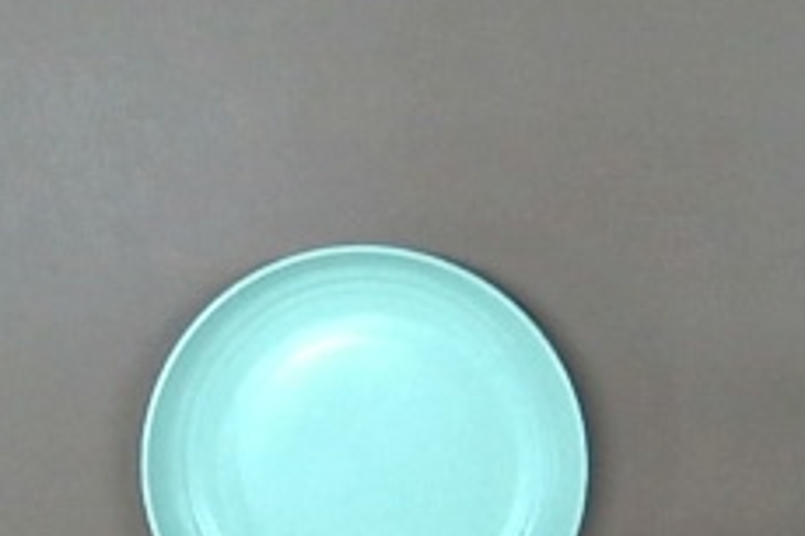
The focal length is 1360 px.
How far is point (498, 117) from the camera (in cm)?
61.5
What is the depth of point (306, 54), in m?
0.615
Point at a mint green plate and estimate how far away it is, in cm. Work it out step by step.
Location: (362, 446)
Endpoints: (141, 465), (586, 465)
Size in pixels = 586 - 141 = 445 px
Actual size ≈ 20.1 cm
Distance from the camera = focal length × actual size / size in pixels = 1360 × 20.1 / 445 = 61.4 cm
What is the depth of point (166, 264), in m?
0.630
